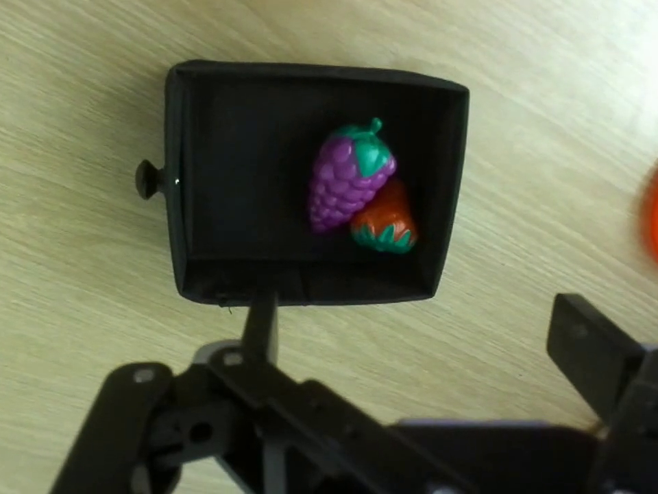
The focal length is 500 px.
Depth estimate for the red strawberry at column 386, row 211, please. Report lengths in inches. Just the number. 12.6
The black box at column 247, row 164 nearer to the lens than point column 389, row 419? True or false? true
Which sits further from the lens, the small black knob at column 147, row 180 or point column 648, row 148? point column 648, row 148
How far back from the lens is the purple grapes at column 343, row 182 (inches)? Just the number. 12.0
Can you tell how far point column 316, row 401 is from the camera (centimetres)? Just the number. 9.2
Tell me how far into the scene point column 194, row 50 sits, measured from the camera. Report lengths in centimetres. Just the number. 31.0
